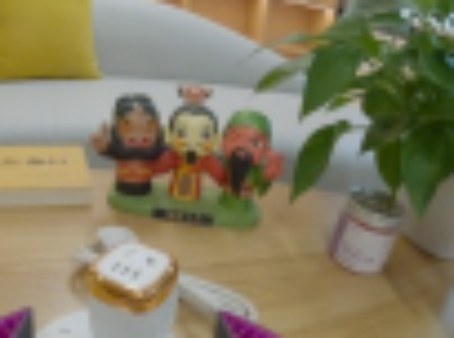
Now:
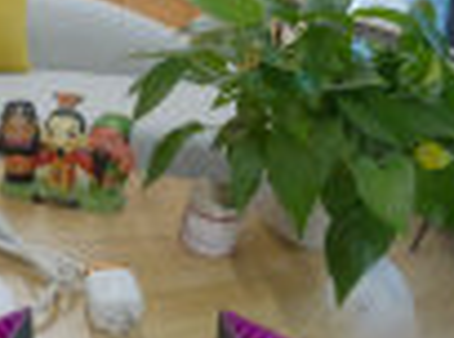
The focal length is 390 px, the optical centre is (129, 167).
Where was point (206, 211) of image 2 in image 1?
[367, 220]
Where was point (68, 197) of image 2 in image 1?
[198, 211]
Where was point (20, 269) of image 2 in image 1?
hidden
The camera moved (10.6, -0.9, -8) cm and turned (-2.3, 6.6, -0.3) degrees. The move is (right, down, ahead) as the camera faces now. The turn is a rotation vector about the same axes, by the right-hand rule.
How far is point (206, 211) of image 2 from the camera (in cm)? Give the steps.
Same point in image 1: (367, 220)
Lens distortion: too large to triangulate
Depth ≈ 42.8 cm
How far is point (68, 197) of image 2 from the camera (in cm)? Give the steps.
Same point in image 1: (198, 211)
Lens distortion: small
Corrected for the turn = (198, 211) rotated by (2.3, -6.6, 0.3) degrees = (152, 195)
Disparity in x = 152 - 68 = 84 px
Pixels from centre = 152 - 129 = 23 px
Depth = (focal length × move right - pixels from centre × move ahead) / disparity = (390 × 10.6 - 23 × (-8)) / 84 = (4134 - (-184)) / 84 = 4318 / 84 = 51.4 cm
